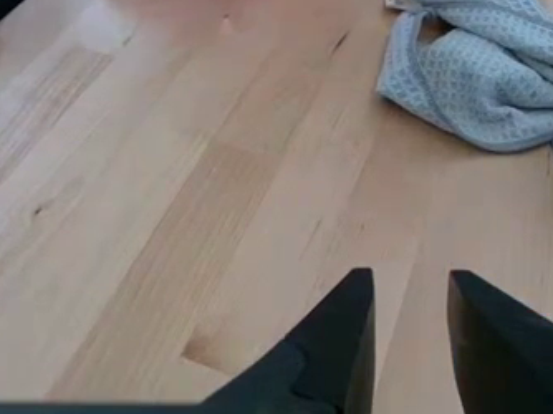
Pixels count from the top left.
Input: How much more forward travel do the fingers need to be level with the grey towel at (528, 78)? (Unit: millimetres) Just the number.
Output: 270
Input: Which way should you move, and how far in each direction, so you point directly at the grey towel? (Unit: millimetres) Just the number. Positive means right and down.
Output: (106, -16)
